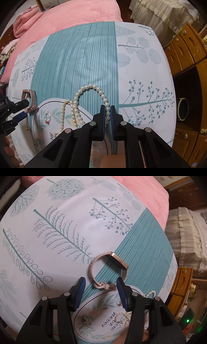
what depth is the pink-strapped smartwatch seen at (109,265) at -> 14.3 centimeters
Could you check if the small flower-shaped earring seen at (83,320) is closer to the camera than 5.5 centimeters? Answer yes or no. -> no
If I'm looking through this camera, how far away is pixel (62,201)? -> 11.4 centimeters
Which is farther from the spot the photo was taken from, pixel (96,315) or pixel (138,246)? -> pixel (138,246)
